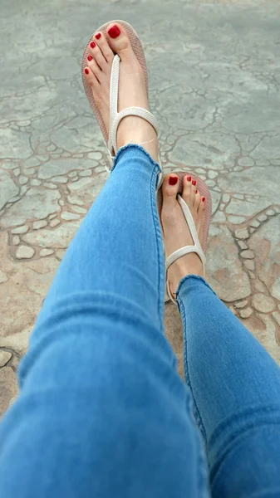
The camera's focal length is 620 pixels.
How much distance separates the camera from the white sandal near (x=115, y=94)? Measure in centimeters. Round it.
87 cm, roughly.
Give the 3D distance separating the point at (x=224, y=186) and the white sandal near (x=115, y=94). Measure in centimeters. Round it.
About 23 cm.
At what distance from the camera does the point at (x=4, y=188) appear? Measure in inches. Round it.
It's 39 in away.
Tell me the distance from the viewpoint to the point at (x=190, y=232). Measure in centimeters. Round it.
84 cm.
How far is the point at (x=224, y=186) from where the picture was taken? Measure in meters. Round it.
Estimated at 0.98 m.
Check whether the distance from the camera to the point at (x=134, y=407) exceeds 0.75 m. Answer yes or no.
no
